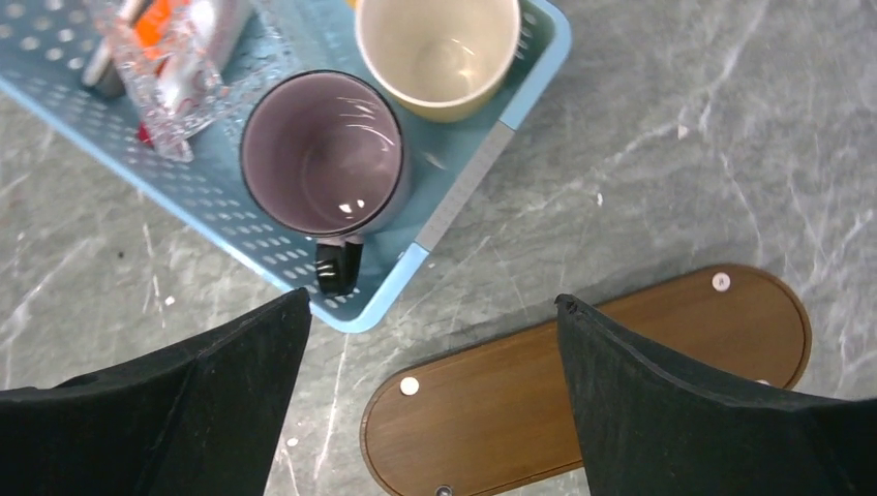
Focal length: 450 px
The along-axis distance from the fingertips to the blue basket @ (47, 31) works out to 8.1 inches.
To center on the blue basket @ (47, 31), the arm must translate left.
